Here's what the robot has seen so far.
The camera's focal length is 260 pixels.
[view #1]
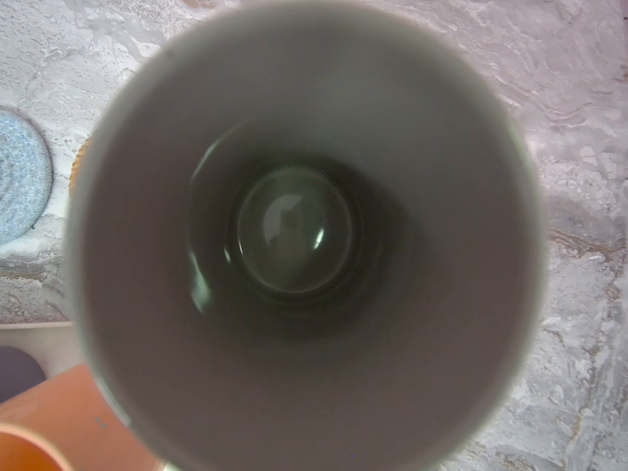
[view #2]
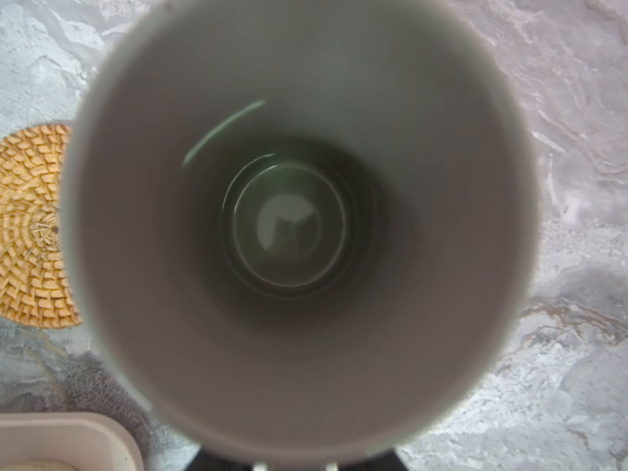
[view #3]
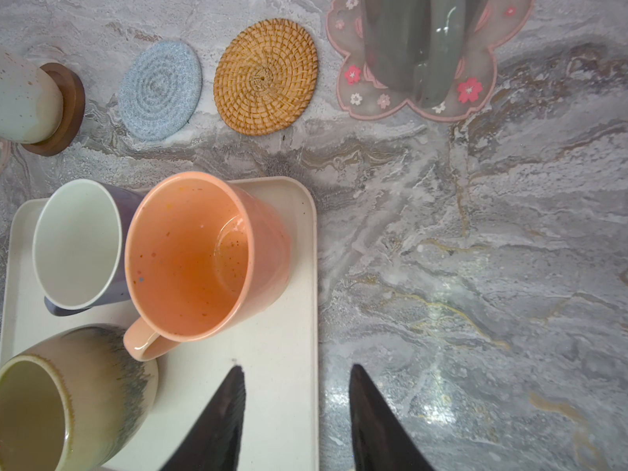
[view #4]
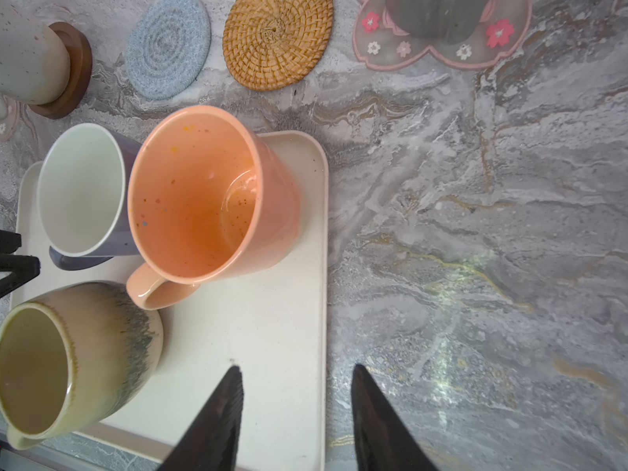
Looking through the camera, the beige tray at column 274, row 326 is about 22 cm away.
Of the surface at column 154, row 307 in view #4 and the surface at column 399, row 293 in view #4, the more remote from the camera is the surface at column 399, row 293 in view #4.
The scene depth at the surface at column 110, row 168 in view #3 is 29 cm.
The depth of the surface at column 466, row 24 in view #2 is 17 cm.
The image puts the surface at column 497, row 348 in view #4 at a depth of 19 cm.
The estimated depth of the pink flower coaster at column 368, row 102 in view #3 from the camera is 23 cm.
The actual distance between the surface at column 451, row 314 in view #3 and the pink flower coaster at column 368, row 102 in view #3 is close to 17 cm.
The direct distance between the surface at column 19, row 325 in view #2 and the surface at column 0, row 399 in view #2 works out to 4 cm.
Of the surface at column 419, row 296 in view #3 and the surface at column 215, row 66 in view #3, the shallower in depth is the surface at column 419, row 296 in view #3.
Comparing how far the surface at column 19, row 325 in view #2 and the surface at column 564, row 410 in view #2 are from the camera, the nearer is the surface at column 19, row 325 in view #2.
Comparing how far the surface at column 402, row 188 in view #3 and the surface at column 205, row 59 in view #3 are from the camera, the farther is the surface at column 205, row 59 in view #3.
